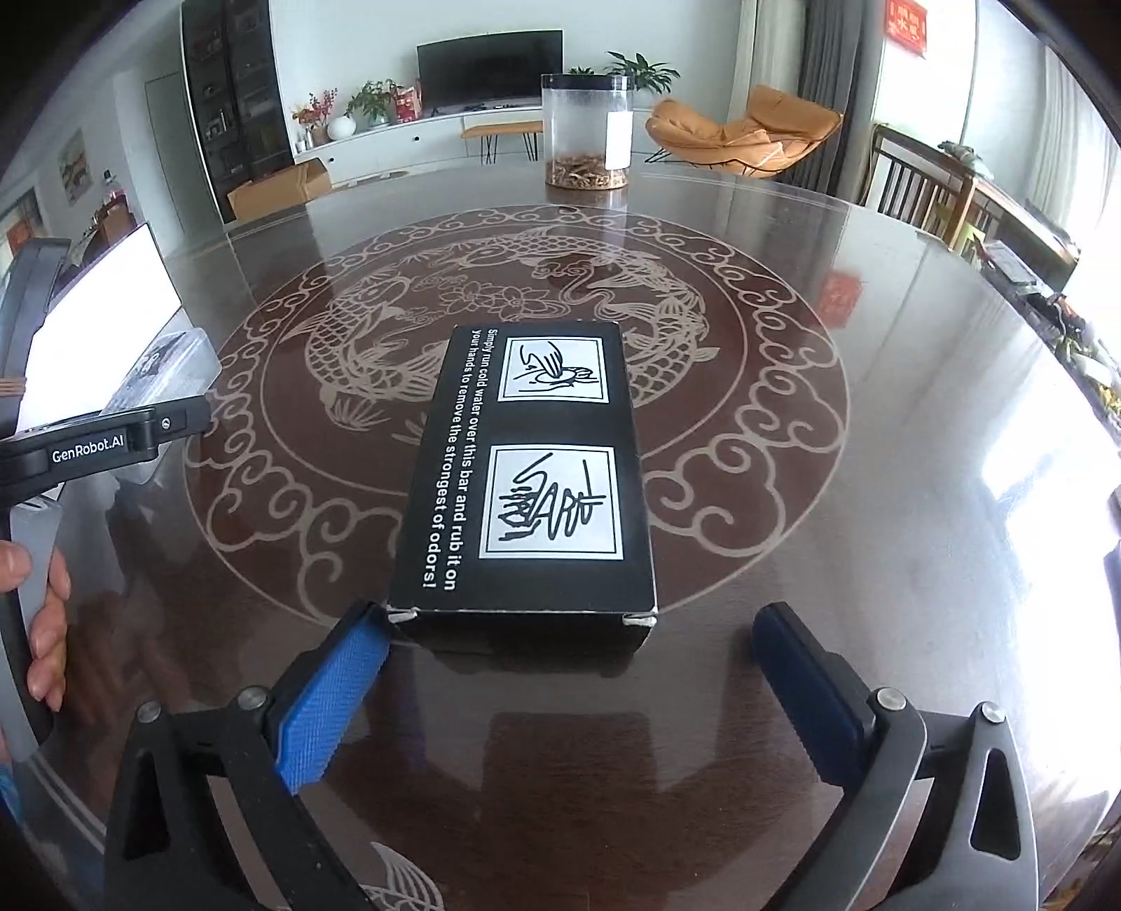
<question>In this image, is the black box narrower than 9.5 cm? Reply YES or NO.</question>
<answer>YES</answer>
